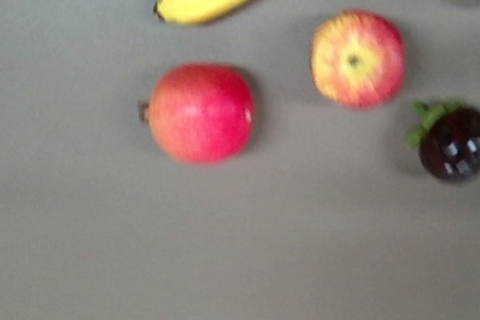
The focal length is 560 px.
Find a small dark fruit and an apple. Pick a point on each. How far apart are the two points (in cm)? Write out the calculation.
Small dark fruit: pixel (454, 135), depth ≈ 41.6 cm
Apple: pixel (357, 48), depth ≈ 38.6 cm
Difference across the image ≈ 9.3 cm
Depth difference = 41.6 - 38.6 = 3.0 cm
Distance = √(difference across the image² + depth difference²) = √(9.3² + 3.0²) = 9.8 cm
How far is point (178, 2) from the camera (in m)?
0.41
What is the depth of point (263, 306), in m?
0.53
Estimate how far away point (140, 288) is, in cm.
52.6
